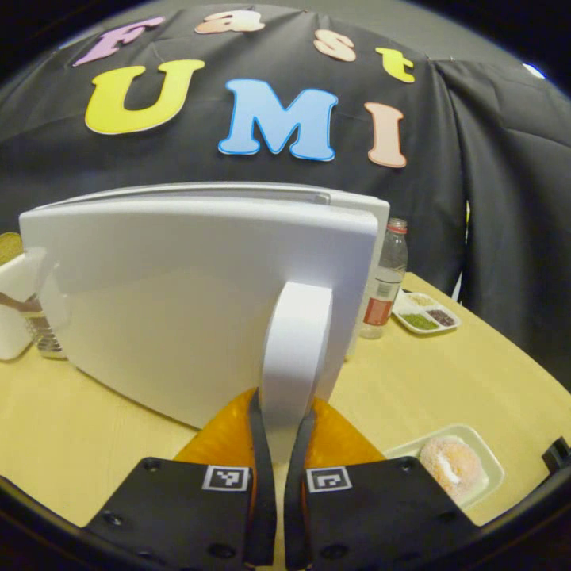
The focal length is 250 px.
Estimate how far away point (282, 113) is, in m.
0.59
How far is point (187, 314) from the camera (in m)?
0.14
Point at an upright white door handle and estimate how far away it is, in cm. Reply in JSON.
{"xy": [295, 349], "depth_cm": 9.5}
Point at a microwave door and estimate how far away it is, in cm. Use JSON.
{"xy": [184, 293], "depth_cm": 13.1}
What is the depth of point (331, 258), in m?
0.10
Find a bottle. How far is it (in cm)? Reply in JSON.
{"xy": [386, 277], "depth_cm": 37.7}
